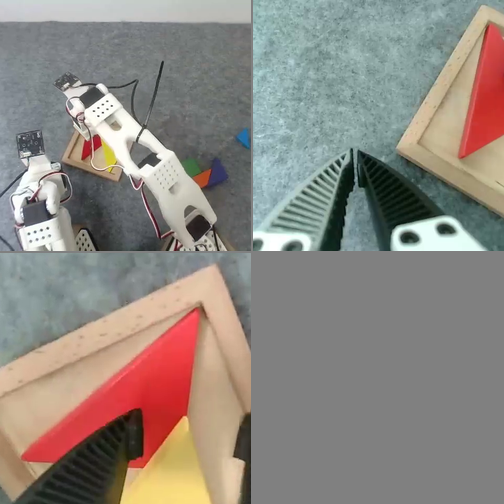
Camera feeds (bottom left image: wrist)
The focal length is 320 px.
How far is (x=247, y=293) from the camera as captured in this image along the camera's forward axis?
0.419 feet

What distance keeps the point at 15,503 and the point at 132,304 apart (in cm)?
8.1

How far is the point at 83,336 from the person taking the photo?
0.14 metres

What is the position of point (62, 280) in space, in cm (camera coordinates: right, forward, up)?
(-2.7, 13.7, 4.2)

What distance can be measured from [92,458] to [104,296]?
0.228 feet

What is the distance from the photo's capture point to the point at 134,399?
0.14 meters

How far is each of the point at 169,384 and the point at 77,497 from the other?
0.217 ft

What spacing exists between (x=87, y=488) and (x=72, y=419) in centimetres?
6.1

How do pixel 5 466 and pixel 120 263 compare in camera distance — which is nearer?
pixel 120 263

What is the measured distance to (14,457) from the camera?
16.4 cm

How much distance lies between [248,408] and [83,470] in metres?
0.08

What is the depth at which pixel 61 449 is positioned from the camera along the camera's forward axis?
15.5 cm

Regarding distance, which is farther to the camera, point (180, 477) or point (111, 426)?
point (180, 477)

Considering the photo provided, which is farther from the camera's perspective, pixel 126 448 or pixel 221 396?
pixel 221 396

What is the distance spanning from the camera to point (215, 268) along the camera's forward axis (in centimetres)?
11.8

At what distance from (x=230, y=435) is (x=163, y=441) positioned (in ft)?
0.10

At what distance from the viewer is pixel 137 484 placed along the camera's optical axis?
0.521 feet

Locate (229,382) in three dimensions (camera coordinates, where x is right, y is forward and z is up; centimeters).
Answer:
(4.6, 13.9, -0.2)

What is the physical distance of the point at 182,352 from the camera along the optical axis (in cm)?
13.1

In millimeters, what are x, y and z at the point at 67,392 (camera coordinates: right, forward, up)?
(-27, 151, -7)

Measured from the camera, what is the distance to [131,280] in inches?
5.21
